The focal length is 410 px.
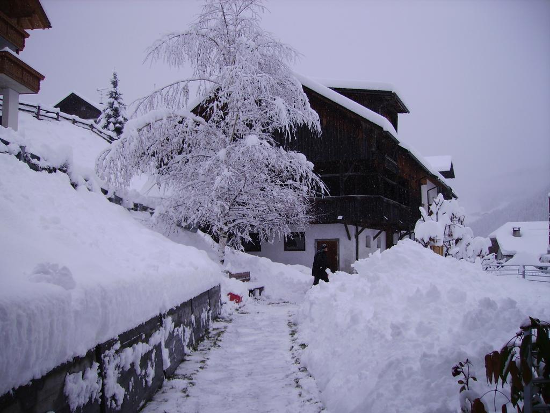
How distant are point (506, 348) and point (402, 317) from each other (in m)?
3.07

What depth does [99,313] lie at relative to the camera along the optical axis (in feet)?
10.5

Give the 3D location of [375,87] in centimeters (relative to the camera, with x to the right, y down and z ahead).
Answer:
(511, -605, 2103)

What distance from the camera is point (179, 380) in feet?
17.3

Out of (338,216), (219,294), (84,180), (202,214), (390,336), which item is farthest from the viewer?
(338,216)

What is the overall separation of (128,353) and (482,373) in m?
3.13

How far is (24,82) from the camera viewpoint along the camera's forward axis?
651 inches

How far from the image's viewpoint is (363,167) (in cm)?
2081

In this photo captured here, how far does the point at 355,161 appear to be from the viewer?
20094mm

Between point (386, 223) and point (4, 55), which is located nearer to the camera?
point (4, 55)

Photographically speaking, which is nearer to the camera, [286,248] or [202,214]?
[202,214]

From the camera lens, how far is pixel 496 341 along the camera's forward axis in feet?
12.2

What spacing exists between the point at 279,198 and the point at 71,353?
11.2 metres

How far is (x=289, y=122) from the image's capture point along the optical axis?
540 inches

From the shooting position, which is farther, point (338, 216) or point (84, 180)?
point (338, 216)

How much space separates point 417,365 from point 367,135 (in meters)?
16.3

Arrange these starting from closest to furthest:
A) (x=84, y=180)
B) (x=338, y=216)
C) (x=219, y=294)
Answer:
(x=84, y=180)
(x=219, y=294)
(x=338, y=216)

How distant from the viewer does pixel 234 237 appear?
1504 cm

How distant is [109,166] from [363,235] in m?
14.1

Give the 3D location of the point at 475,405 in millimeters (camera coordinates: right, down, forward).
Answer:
(1090, 1081, 2238)

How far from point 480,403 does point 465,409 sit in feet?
1.77

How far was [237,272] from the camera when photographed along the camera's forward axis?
14.2 metres

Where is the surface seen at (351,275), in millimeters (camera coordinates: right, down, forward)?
(1711, 1553, 9273)
